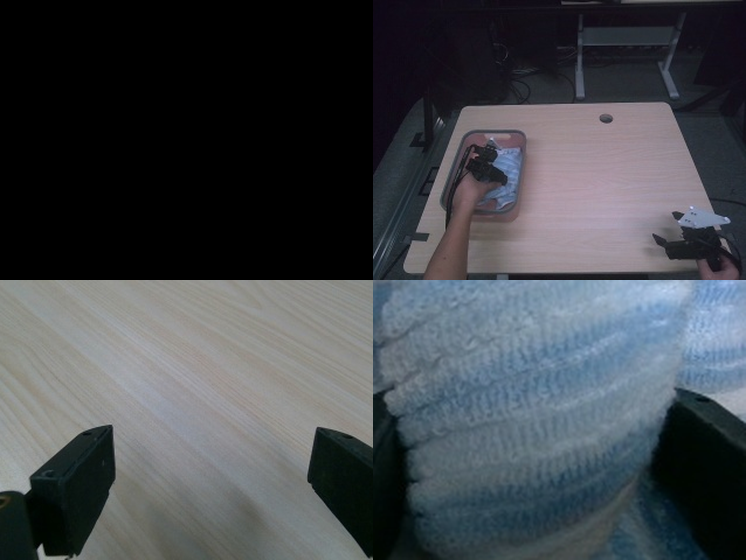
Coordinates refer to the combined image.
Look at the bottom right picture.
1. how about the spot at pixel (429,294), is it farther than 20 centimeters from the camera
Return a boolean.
False
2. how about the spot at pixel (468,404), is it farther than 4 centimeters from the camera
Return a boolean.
True
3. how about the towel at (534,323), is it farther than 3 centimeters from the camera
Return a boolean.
True
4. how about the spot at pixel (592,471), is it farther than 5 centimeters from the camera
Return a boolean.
True
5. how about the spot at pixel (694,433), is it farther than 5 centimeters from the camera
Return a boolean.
True
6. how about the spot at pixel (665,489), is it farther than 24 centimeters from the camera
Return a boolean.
False
